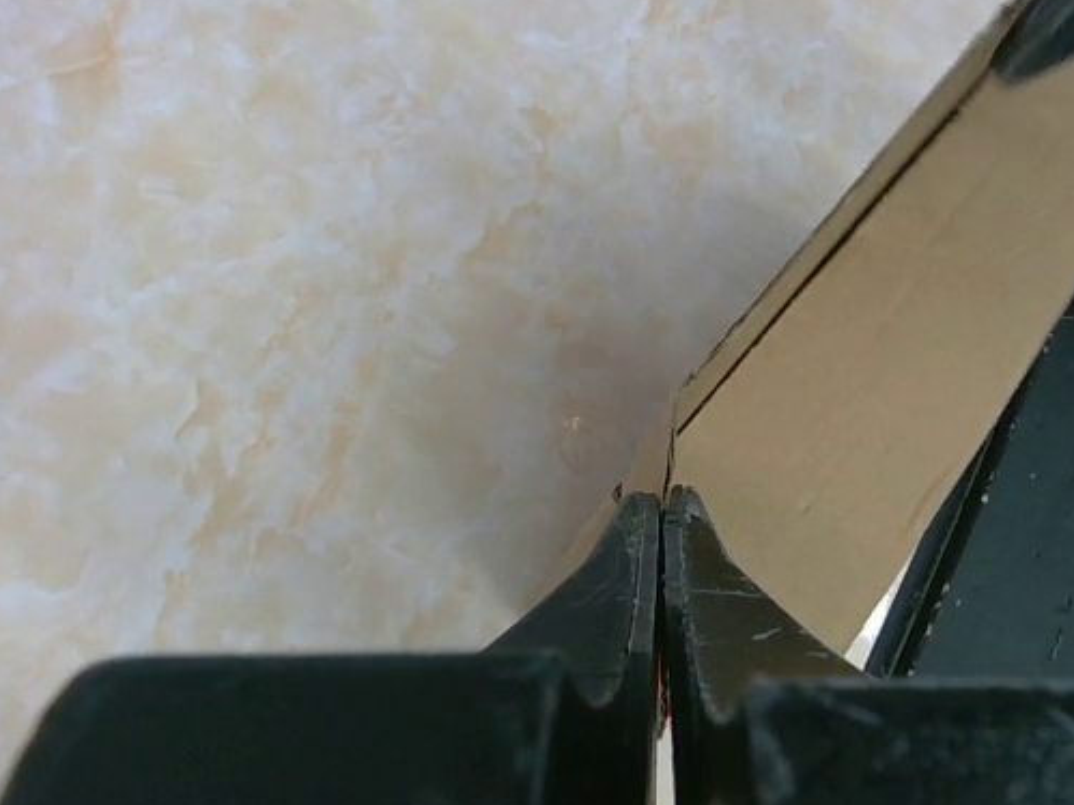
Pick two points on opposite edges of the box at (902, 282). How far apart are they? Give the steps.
True span ≈ 6.7 cm
Edges: (819, 227), (1028, 367)
Apparent span = sqrt((1028 - 819)^2 + (367 - 227)^2) = 252 px
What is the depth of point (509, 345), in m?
0.39
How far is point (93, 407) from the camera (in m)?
0.34
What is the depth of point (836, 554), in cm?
19.2
